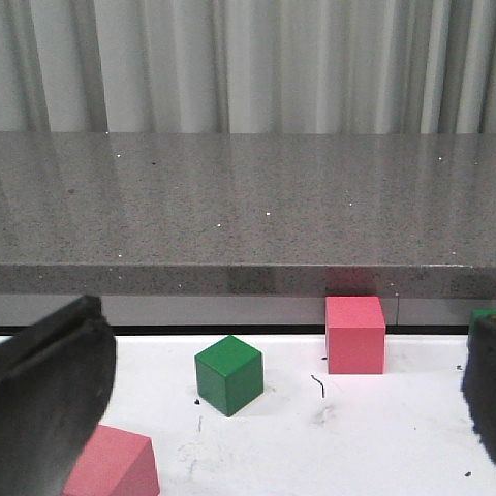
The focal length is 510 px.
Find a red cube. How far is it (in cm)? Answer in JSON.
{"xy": [354, 317], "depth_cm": 52.9}
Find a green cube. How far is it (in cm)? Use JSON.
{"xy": [228, 367], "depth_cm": 47.4}
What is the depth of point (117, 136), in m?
1.098
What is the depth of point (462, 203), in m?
0.735
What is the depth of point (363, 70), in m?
1.086
